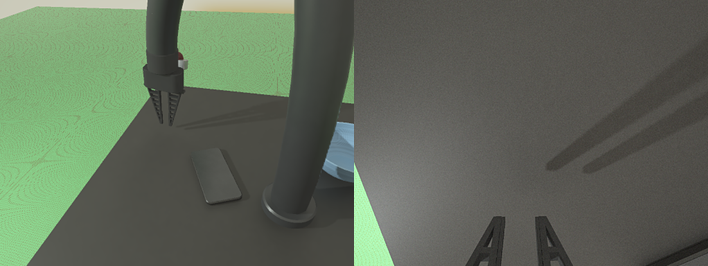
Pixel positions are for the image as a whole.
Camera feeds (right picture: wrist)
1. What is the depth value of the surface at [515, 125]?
131 mm
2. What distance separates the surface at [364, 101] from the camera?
127 mm
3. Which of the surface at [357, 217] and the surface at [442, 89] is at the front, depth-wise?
the surface at [442, 89]
